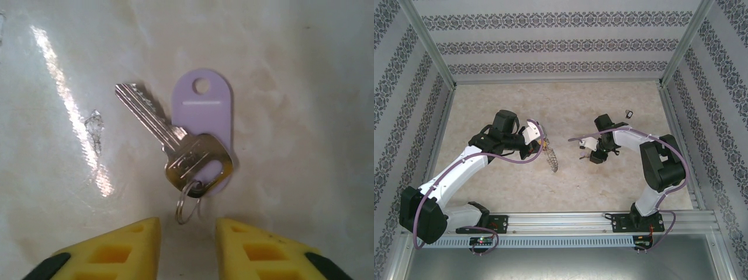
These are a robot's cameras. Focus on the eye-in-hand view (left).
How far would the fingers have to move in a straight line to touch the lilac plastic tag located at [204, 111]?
5 cm

